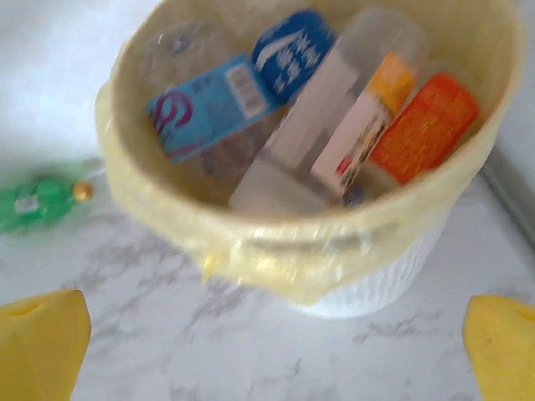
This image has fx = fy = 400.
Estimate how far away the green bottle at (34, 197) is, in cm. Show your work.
Actual size ≈ 6.0 cm
Edges: (30, 182), (41, 223)
Size in the image = √((41 - 30)² + (223 - 182)²) = 42 px
Depth = focal length × actual size / size in the image = 400 × 6.0 / 42 = 57.1 cm
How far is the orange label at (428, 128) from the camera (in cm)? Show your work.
Actual size ≈ 7.4 cm
Edges: (390, 173), (463, 87)
Size in the image = √((463 - 390)² + (173 - 87)²) = 113 px
Depth = focal length × actual size / size in the image = 400 × 7.4 / 113 = 26.2 cm
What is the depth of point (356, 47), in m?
0.249
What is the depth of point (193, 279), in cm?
50.7
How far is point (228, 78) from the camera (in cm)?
28.7
